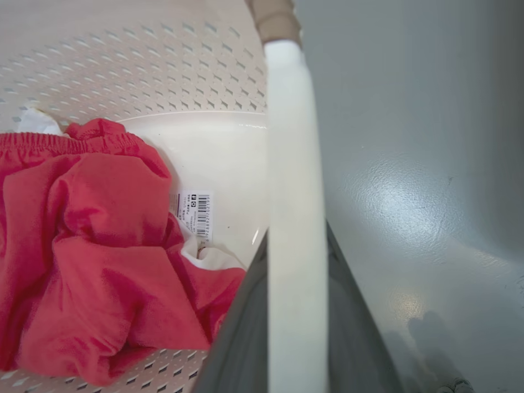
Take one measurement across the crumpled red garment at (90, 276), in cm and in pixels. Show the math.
Actual size ≈ 16.4 cm
Edges: (68, 376), (124, 128)
Size in pixels = √((124 − 68)² + (376 − 128)²) = 254 px
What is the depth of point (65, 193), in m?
0.159
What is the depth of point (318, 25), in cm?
22.0
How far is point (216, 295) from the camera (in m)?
0.186
